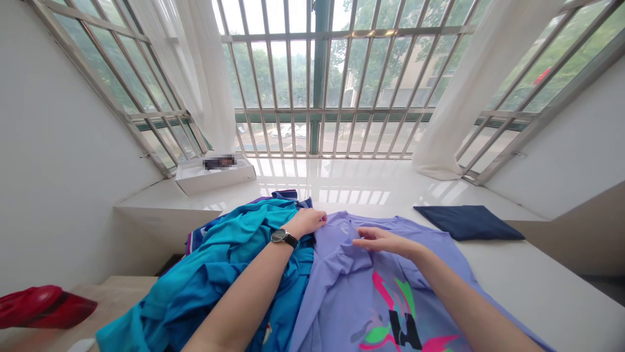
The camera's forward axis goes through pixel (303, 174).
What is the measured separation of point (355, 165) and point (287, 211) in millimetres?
931

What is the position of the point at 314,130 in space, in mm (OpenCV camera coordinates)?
(76, -421, 1084)

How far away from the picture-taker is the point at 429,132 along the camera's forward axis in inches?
34.07

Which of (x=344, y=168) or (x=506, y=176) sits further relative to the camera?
(x=344, y=168)

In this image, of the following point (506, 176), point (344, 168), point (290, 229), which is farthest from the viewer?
point (344, 168)

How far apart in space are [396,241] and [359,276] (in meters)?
0.13

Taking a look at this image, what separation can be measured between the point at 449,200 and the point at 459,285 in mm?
1033

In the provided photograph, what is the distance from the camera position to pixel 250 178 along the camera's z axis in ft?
2.85

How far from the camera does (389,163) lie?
115.2cm

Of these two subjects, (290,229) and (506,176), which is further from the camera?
(506,176)

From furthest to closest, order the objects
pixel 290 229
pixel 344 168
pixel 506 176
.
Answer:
pixel 344 168
pixel 506 176
pixel 290 229

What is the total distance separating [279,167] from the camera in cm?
128.2

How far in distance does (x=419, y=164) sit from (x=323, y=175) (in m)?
0.67

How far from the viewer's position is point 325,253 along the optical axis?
0.35m

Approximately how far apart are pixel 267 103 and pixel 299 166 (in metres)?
0.62

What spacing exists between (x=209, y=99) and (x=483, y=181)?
1536 millimetres

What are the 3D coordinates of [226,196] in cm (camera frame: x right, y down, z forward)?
(-42.8, 15.2, 82.9)

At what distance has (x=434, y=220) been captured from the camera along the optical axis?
0.47m

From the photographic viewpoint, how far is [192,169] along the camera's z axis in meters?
0.86

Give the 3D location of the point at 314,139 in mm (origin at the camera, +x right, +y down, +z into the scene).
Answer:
(72, -352, 1126)

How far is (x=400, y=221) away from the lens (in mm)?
473

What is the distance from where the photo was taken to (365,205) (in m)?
1.50
